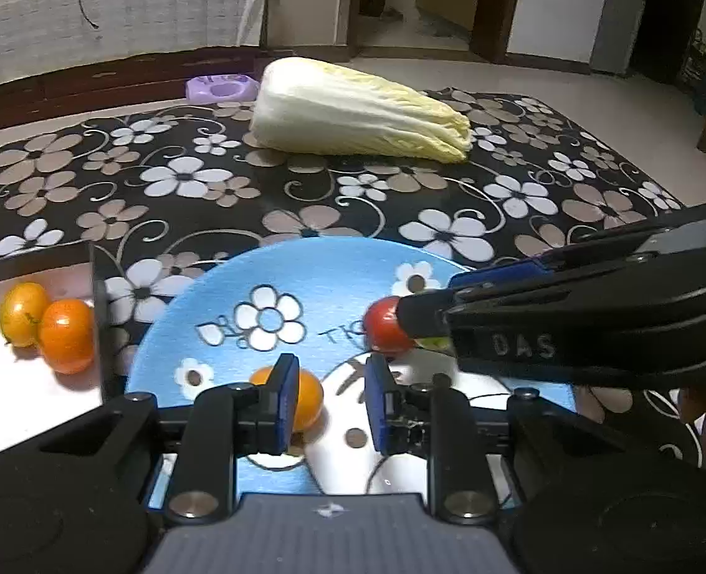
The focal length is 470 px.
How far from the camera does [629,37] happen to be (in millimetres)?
2647

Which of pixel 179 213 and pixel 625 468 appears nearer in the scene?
pixel 625 468

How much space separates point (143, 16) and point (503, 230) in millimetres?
1551

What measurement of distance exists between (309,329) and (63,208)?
0.238 m

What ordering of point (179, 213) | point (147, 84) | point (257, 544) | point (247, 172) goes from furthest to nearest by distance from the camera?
point (147, 84) > point (247, 172) > point (179, 213) > point (257, 544)

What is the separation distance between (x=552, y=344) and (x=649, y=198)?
0.460m

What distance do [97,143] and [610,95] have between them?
2.995 meters

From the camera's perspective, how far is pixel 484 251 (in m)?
0.339

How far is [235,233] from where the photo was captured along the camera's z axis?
1.064ft

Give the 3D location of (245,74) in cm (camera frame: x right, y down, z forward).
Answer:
(-40.9, -80.9, 161.9)

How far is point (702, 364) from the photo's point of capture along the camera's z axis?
0.074 m

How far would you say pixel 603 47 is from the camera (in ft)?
8.637

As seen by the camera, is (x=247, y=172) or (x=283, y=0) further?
(x=283, y=0)

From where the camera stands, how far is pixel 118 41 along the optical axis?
1.333m

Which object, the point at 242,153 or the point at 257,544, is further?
the point at 242,153

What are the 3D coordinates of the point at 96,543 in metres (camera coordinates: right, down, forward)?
(-0.033, 0.035, 0.048)

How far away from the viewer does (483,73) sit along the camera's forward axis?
2324mm

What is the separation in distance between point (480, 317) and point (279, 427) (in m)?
0.060

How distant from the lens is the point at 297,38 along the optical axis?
1.954m

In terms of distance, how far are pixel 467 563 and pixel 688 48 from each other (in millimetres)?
4391

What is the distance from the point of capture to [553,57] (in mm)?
2556

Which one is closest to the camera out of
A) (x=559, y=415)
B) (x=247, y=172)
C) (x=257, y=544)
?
(x=257, y=544)

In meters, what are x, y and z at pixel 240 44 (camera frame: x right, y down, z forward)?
(-0.412, -0.889, 1.517)
